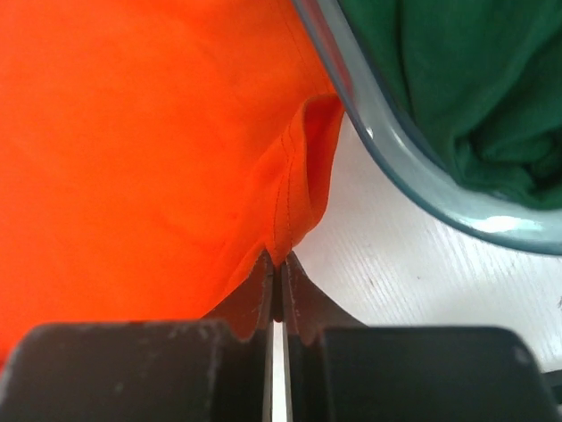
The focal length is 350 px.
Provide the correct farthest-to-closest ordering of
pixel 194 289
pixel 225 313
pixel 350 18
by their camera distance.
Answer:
pixel 194 289 > pixel 350 18 > pixel 225 313

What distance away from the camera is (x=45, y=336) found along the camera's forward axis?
0.112ft

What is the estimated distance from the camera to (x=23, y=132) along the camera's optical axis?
0.265 metres

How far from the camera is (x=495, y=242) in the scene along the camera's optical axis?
0.385 feet

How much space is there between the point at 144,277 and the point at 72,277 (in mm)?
68

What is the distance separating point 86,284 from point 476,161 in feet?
0.949

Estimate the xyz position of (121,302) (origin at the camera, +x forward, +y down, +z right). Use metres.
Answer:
(0.276, 0.072, -0.126)

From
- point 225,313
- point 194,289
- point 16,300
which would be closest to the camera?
point 225,313

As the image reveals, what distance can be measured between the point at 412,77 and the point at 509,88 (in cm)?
2.9

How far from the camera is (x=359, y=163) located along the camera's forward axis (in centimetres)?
21.3

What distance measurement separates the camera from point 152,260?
26.3 cm

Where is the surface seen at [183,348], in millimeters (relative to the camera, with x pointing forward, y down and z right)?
(33, 13, -9)

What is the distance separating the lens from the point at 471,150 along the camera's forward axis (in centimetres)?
11.1

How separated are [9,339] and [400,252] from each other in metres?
0.339

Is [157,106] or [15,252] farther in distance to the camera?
[15,252]

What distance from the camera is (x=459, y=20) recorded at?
0.106 m

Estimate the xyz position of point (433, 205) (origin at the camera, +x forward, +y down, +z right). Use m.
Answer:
(0.119, -0.002, 0.052)

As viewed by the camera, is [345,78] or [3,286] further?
[3,286]

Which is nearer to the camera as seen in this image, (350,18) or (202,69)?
(350,18)

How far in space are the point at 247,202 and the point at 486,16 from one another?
16.1cm

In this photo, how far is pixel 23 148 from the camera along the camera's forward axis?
0.268 meters

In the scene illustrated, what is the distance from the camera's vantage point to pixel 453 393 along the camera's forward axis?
0.030 metres

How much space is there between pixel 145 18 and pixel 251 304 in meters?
0.213
